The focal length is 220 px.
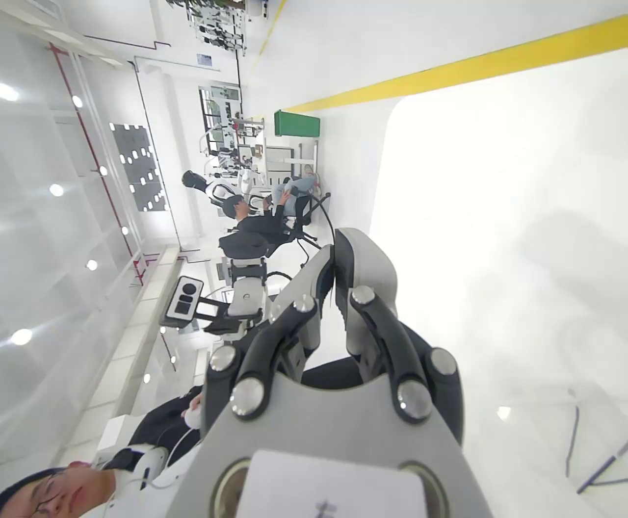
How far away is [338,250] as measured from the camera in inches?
4.57

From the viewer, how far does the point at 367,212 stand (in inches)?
70.89

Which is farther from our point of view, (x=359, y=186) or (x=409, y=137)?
(x=359, y=186)

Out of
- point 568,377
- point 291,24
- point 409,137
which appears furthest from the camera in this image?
point 291,24

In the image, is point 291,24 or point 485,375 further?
point 291,24

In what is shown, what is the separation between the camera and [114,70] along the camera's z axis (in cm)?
550.1

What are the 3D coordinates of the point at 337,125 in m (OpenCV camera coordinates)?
(0.050, -1.137, 2.116)

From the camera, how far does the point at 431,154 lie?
0.350 meters

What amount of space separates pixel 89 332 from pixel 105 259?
173.6 cm

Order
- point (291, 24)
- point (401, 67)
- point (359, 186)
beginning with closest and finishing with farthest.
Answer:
point (401, 67), point (359, 186), point (291, 24)

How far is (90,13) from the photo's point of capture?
15.152 ft

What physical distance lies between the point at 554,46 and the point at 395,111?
2.490 feet

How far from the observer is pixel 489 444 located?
1.008 ft

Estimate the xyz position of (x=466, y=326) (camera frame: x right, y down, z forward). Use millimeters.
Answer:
(199, 125, 323)

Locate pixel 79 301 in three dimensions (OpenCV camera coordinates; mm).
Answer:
(-5344, 1256, 4605)

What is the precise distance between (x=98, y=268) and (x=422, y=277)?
749.6cm

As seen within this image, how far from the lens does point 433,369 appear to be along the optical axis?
0.221 feet

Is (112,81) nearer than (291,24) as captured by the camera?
No

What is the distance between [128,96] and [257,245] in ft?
27.928

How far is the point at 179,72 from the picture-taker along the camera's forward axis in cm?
586.2

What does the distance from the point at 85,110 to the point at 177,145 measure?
1.883 meters

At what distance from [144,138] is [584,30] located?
8.427 m

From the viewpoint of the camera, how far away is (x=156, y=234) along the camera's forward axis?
269.07 inches
